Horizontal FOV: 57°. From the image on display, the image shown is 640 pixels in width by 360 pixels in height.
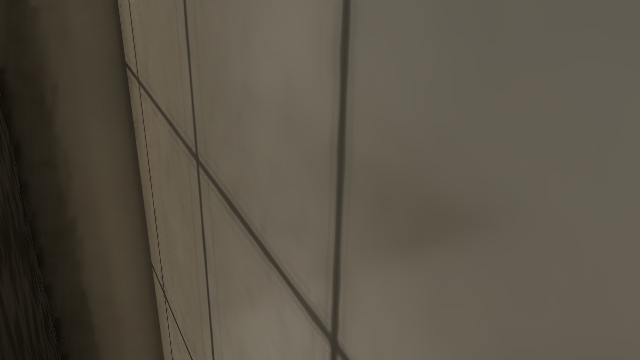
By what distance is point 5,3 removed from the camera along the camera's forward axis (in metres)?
0.54

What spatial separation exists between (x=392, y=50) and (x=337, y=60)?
3.3 cm

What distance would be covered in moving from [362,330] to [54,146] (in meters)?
0.50

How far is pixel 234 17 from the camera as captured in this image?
0.28 m

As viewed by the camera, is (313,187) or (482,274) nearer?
(482,274)

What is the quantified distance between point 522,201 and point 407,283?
60 mm

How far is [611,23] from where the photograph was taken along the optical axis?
0.10 metres

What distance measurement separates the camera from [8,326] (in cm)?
26.4

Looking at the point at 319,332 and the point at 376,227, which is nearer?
the point at 376,227

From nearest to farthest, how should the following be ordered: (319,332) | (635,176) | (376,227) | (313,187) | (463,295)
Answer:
(635,176), (463,295), (376,227), (313,187), (319,332)

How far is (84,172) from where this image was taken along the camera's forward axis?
0.64 metres

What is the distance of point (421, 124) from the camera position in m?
0.16

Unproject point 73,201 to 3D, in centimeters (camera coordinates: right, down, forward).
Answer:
(-27.0, 2.4, 64.6)

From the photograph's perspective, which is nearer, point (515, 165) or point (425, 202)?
point (515, 165)

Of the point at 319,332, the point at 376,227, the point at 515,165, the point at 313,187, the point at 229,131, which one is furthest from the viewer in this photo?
the point at 229,131

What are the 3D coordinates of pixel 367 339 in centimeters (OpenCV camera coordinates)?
(1.7, 5.7, 21.1)

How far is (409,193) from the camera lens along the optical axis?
16.8cm

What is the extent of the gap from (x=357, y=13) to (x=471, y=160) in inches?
2.45

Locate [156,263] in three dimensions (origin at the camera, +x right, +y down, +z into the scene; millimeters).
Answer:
(-189, 97, 683)

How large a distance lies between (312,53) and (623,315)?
0.442ft

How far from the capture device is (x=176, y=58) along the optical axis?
40.0 cm

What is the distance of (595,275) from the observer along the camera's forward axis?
0.11 metres

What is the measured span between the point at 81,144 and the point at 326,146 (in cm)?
48.6
